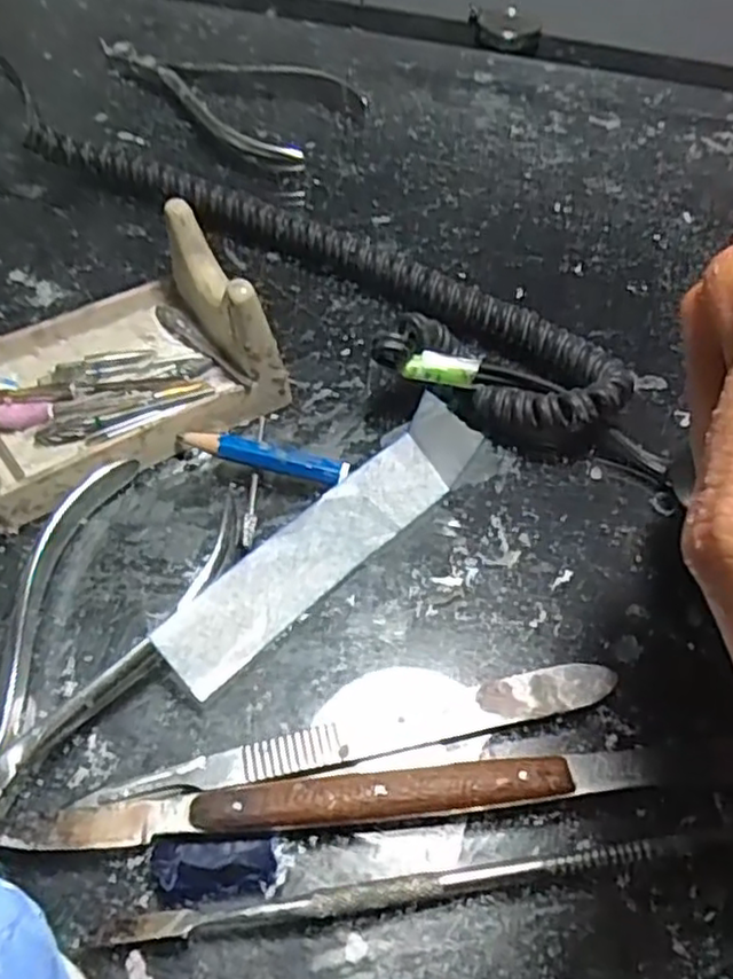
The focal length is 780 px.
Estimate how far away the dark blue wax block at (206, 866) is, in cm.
16.8
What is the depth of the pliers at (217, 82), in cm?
34.4
